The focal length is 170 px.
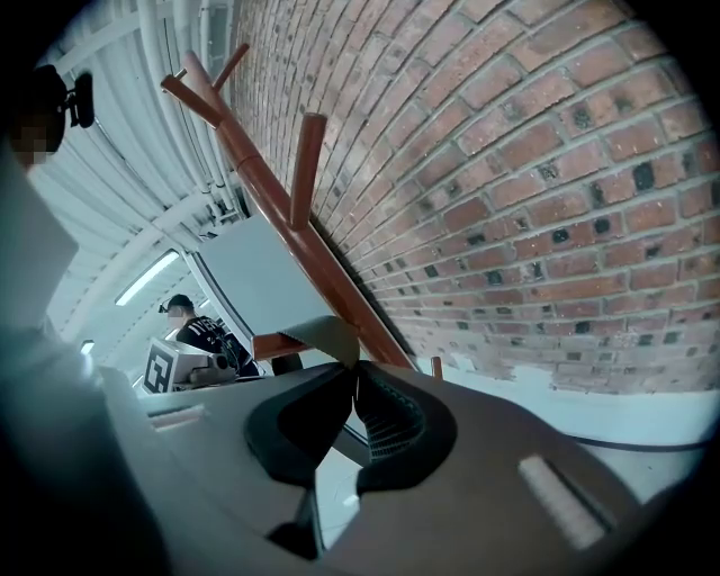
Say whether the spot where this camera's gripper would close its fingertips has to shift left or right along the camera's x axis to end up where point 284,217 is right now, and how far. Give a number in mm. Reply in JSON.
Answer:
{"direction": "left", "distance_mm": 61}

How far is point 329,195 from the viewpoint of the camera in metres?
0.631

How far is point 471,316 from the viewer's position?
0.477 meters

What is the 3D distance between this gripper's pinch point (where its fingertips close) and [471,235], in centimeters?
38.4

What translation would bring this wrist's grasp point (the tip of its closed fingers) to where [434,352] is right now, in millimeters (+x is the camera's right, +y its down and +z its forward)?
(386, 302, 680)

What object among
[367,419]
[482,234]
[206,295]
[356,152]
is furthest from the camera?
[206,295]

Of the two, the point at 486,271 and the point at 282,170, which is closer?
the point at 486,271

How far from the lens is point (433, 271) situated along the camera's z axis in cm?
49.5

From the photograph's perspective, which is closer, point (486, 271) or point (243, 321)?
point (486, 271)

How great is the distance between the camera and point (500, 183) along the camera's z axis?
23.1 cm

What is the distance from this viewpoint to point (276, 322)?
2.063ft

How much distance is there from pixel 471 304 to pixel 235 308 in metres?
0.826

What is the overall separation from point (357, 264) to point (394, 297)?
0.238 m

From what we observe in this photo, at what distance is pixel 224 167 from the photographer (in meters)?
1.123

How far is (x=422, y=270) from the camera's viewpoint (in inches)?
20.71

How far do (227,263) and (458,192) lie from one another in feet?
2.599

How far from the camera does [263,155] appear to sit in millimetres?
807

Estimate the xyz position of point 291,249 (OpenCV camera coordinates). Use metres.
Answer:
(-0.062, -0.031, 0.147)

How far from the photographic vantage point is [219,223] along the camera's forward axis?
76.36 inches

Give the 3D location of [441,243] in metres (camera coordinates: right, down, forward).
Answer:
(0.214, -0.104, 0.415)

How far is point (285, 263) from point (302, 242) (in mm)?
599

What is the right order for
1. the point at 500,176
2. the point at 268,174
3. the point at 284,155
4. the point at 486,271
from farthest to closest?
the point at 284,155, the point at 486,271, the point at 500,176, the point at 268,174

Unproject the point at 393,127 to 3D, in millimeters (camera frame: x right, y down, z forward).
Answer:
(74, -348, 297)

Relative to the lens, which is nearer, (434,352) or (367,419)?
(367,419)

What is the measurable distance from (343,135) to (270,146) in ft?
1.972

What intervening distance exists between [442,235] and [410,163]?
192 millimetres

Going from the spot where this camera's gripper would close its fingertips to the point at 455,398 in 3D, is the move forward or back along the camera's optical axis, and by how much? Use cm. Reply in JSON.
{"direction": "back", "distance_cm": 4.5}
